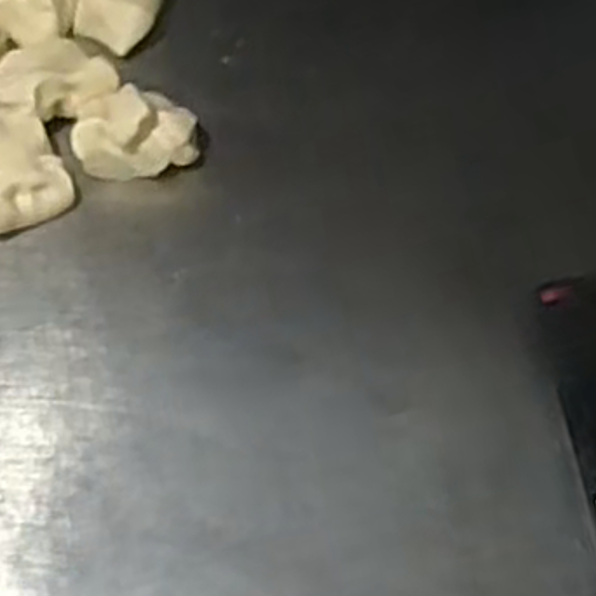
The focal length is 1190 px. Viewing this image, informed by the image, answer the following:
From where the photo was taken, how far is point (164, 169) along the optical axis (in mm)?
698

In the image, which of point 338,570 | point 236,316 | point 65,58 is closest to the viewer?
point 338,570

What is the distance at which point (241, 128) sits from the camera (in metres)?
0.72

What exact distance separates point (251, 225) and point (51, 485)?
0.636 feet

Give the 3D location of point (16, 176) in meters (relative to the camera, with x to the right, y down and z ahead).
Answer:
(-0.159, -0.069, 0.668)

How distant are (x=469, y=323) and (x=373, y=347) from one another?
0.194 ft

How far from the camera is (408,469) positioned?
1.967ft

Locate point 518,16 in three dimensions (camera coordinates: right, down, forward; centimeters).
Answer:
(13.9, -17.9, 77.4)

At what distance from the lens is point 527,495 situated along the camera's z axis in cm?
59.2

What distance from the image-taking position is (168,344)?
63.8cm

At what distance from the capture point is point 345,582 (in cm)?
56.4

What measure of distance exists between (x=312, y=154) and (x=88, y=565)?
0.29 m

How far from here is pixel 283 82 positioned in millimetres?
747

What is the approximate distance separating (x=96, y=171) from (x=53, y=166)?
0.086 ft

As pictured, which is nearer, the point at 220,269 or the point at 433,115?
the point at 220,269

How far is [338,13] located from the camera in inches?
30.70

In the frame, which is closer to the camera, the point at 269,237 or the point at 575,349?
the point at 575,349

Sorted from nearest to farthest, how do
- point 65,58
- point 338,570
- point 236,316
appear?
point 338,570, point 236,316, point 65,58

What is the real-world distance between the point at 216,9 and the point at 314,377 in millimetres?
280

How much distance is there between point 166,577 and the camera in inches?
22.26

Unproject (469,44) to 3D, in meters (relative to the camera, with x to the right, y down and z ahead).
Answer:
(0.108, -0.160, 0.766)

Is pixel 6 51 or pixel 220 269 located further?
pixel 6 51

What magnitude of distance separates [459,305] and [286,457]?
0.14 m
